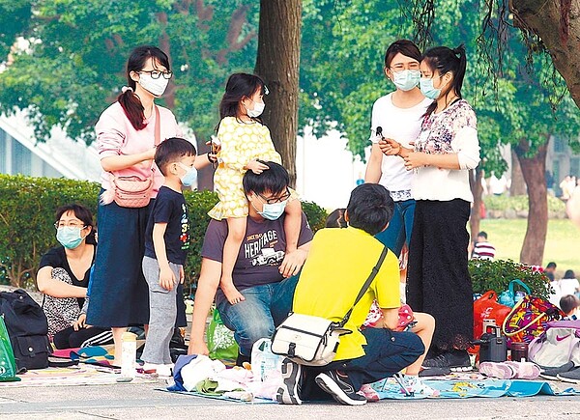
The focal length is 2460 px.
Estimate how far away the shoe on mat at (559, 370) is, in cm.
1479.7
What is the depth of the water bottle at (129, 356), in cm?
1399.2
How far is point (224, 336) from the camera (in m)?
15.383
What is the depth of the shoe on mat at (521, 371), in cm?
1465.6
